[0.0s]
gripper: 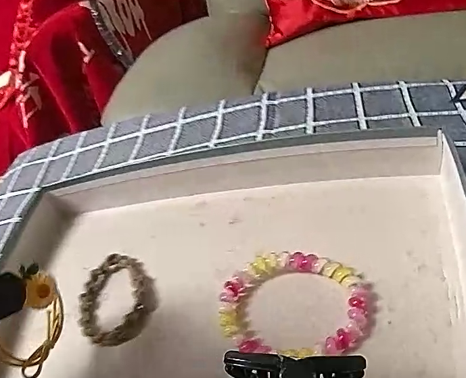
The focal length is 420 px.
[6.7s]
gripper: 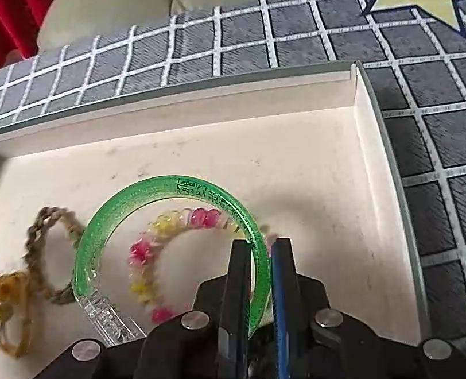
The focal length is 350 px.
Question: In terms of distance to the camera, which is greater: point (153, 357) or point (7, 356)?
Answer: Point (7, 356)

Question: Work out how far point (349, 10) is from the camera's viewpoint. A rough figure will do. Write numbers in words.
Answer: Twenty-four centimetres

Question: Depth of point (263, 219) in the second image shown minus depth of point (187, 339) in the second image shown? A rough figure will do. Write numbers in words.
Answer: Ten centimetres

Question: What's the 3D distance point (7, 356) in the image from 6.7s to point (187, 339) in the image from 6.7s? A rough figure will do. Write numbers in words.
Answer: Eighteen centimetres

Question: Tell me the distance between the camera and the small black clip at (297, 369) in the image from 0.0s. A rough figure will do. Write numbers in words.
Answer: Eleven centimetres

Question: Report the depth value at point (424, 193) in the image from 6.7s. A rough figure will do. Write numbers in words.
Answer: Sixteen centimetres

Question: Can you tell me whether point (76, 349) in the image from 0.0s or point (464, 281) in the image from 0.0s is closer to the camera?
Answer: Point (464, 281) in the image from 0.0s

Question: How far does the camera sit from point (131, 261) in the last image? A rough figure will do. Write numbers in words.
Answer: Seventeen centimetres

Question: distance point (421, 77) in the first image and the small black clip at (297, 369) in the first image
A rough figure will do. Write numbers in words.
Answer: Fifty-one centimetres

